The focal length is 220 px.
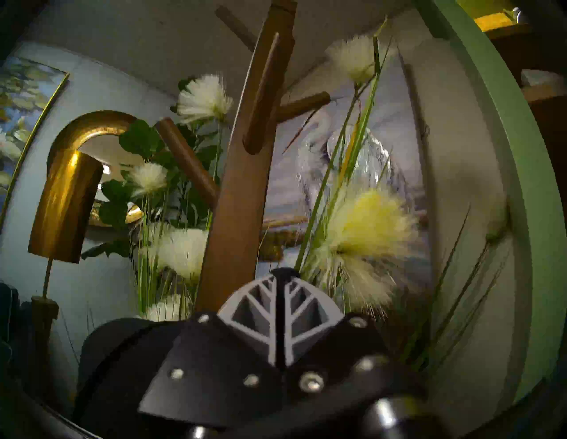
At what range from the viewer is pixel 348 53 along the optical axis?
0.39 meters

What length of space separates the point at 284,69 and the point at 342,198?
6.60 inches

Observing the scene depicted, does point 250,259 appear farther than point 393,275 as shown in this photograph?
No

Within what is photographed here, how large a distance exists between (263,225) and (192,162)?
0.78 meters

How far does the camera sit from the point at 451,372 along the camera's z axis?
371mm

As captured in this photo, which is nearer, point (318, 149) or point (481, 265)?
point (481, 265)

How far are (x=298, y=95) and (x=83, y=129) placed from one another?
1.30 m

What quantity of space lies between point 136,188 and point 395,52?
1.15 m

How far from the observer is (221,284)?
0.731ft

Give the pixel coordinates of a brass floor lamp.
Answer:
[64, 195]

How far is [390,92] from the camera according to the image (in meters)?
0.67

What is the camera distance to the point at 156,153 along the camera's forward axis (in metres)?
1.01

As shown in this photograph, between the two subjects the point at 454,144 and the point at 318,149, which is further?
the point at 318,149

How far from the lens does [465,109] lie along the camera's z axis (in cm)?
50.7

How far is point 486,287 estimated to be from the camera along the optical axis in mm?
380

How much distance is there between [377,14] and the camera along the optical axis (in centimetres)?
84.1

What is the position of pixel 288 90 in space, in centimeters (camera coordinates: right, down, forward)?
(5.7, -82.4, 133.4)

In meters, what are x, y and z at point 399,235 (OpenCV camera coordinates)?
(0.108, 0.016, 0.187)
